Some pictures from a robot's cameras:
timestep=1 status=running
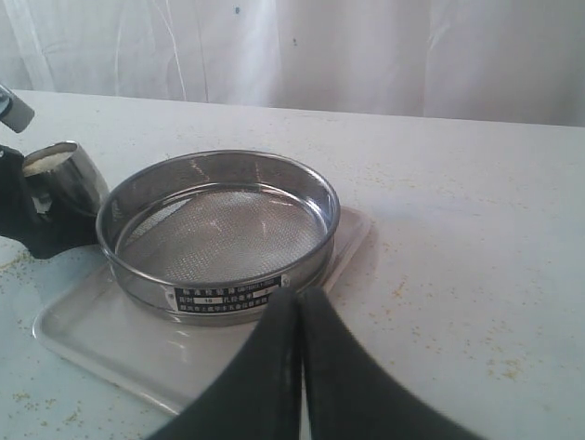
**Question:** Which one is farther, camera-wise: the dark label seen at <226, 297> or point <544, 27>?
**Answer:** point <544, 27>

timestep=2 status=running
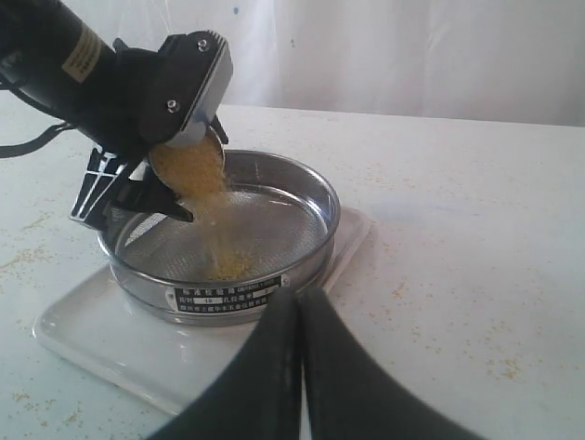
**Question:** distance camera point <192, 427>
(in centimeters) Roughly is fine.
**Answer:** 6

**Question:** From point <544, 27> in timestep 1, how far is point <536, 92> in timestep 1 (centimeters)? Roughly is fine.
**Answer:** 9

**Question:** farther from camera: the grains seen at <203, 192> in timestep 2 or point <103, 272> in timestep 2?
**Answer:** point <103, 272> in timestep 2

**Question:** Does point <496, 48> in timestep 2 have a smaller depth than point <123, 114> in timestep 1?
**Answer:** yes

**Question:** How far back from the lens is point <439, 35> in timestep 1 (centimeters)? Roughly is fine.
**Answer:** 68

